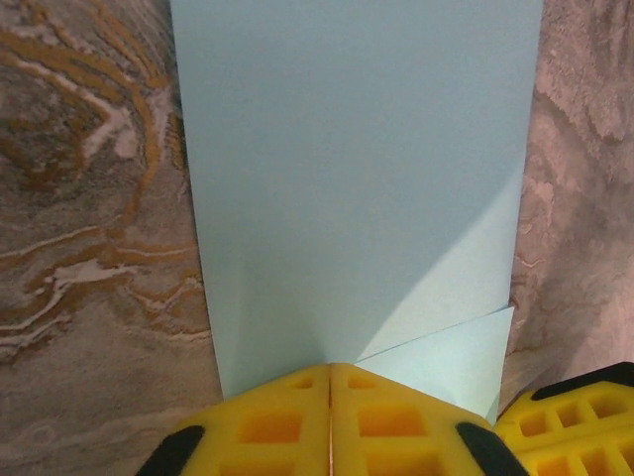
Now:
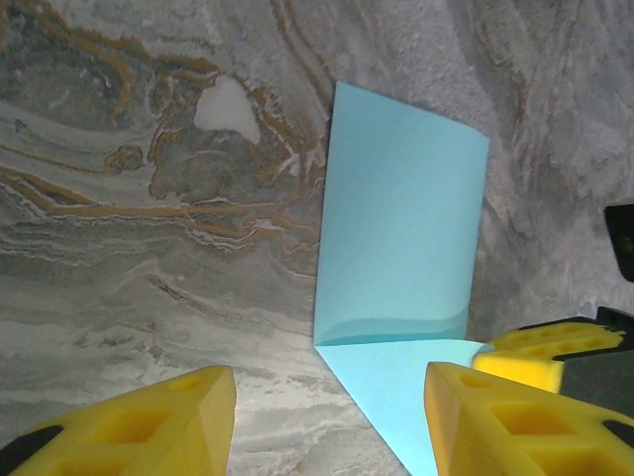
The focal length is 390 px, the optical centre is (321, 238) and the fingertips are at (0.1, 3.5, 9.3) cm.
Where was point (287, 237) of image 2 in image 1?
[149, 280]
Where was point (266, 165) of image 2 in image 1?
[45, 152]
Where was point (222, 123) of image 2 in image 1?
out of view
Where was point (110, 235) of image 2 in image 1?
out of view
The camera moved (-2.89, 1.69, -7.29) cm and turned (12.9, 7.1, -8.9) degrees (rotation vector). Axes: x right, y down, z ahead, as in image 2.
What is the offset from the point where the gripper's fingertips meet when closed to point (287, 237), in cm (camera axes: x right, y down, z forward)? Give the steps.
Match in image 1: (149, 280)
Lens distortion: small
Corrected for the turn = (149, 280) rotated by (-12.9, -7.1, 8.9) degrees = (66, 343)
Shift in x = 66 - 287 = -221 px
Pixels from centre = 66 - 321 = -255 px
Depth = (focal length * move right - pixels from centre * move ahead) / shift = (390 * (-2.89) - (-255) * (-7.29)) / (-221) = (-1127.1 - 1858.95) / (-221) = -2986.05 / (-221) = 13.5 cm
Right of the camera = (x - centre x) * depth / focal length = (287 - 321) * 13.5 / 390 = -1.2 cm
Down from the camera = (y - centre y) * depth / focal length = (237 - 238) * 13.5 / 390 = 0.0 cm
From the fingertips = (right, down, depth) - fingertips = (-1.2, 0.0, 13.5) - (0.1, 3.5, 9.3) = (-1.3, -3.5, 4.2) cm
Between the fingers? no
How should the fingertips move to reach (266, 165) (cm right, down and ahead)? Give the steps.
Match in image 1: (45, 152)
Lens distortion: small
Corrected for the turn = (45, 152) rotated by (-12.9, -7.1, 8.9) degrees = (-11, 189)
Shift in x = -11 - 266 = -277 px
Pixels from centre = -11 - 321 = -332 px
Depth = (focal length * move right - pixels from centre * move ahead) / shift = (390 * (-2.89) - (-332) * (-7.29)) / (-277) = (-1127.1 - 2420.28) / (-277) = -3547.38 / (-277) = 12.8 cm
Right of the camera = (x - centre x) * depth / focal length = (266 - 321) * 12.8 / 390 = -1.8 cm
Down from the camera = (y - centre y) * depth / focal length = (165 - 238) * 12.8 / 390 = -2.4 cm
From the fingertips = (right, down, depth) - fingertips = (-1.8, -2.4, 12.8) - (0.1, 3.5, 9.3) = (-1.9, -5.9, 3.5) cm
Between the fingers? no
